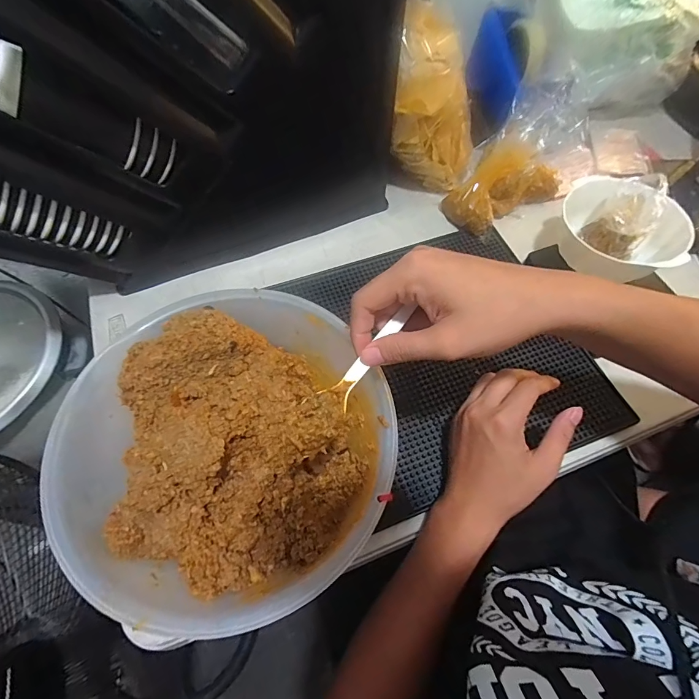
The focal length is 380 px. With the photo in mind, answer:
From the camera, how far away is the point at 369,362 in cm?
26.2

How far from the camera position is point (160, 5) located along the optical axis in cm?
28.5

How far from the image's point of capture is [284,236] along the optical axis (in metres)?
0.519

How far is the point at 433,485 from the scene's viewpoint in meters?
0.363

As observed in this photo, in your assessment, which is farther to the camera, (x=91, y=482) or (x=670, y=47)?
(x=670, y=47)

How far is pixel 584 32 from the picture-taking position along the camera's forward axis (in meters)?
0.516

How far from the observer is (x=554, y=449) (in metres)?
0.307

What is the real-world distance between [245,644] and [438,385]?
2.811ft

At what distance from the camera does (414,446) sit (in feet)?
1.250

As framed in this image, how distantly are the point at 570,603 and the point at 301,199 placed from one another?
497 millimetres

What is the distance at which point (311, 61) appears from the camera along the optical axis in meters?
0.336

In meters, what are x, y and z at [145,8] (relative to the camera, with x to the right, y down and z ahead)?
(-0.152, -0.253, 0.284)

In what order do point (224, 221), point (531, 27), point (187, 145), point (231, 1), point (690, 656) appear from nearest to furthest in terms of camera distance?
point (690, 656) → point (231, 1) → point (187, 145) → point (224, 221) → point (531, 27)

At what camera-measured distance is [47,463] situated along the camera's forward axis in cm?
26.0

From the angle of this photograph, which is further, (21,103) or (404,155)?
(404,155)

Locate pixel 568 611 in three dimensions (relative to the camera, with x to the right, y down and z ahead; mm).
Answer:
(177, 212, 309)

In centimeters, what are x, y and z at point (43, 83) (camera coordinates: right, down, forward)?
(-23.1, -20.0, 28.8)

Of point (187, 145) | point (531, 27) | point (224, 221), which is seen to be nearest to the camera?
point (187, 145)

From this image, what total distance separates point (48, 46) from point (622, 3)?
62.8cm

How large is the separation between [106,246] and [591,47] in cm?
67.6

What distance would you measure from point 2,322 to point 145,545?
23.01 inches

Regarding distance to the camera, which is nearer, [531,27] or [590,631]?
[590,631]

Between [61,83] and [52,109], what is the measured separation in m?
0.023
